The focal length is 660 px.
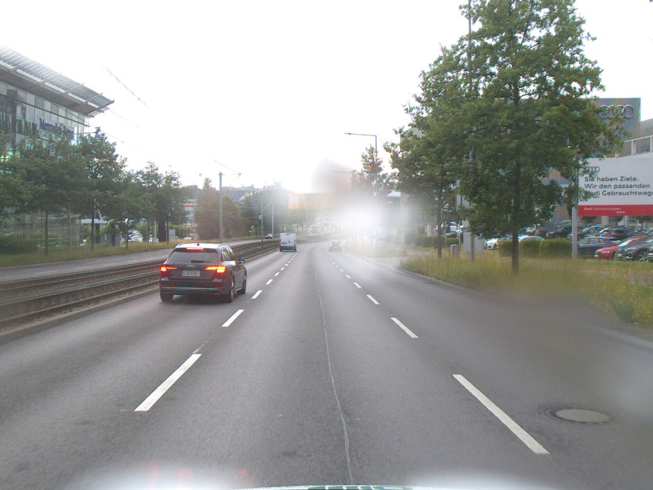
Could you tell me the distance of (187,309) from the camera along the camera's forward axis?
14.7m

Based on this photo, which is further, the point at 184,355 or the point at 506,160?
the point at 506,160

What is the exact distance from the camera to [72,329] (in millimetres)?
11248

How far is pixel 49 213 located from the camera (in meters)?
54.1

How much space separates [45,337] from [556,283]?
44.4ft

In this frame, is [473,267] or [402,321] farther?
[473,267]

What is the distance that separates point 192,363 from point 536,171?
1459cm

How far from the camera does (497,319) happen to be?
44.4 ft

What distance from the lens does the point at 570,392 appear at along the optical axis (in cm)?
689

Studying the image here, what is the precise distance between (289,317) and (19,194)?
37.8 meters

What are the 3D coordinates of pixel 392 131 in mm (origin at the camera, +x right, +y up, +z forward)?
(3402, 5576, 33927)

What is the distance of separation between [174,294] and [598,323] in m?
8.88

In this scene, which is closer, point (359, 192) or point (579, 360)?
point (579, 360)

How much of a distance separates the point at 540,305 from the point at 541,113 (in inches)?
262

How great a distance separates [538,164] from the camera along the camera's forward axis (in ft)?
65.4

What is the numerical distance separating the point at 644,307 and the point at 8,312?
13247 mm

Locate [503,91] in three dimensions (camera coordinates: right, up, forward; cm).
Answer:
(573, 473, 2125)

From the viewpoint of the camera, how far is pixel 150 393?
6.66 m

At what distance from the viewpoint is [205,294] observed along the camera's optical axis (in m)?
15.0

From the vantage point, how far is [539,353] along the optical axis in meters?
9.32

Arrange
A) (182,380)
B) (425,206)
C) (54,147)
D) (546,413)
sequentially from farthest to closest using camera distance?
(54,147) → (425,206) → (182,380) → (546,413)

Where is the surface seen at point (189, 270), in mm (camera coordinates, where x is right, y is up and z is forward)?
(-3099, -543, 14943)

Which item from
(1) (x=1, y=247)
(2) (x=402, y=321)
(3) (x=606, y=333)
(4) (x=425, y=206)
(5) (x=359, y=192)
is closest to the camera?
(3) (x=606, y=333)
